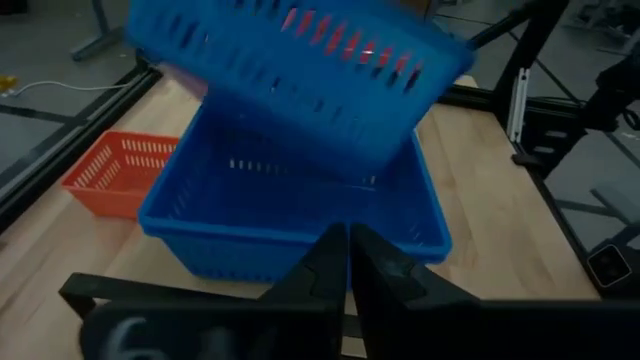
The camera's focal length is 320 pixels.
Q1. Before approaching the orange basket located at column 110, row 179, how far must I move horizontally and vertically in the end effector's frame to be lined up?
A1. 29.6cm to the left / 8.7cm down

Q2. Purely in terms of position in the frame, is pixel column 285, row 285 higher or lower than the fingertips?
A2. lower

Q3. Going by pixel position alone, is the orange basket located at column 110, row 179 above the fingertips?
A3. yes

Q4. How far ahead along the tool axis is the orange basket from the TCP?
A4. approximately 31.0cm

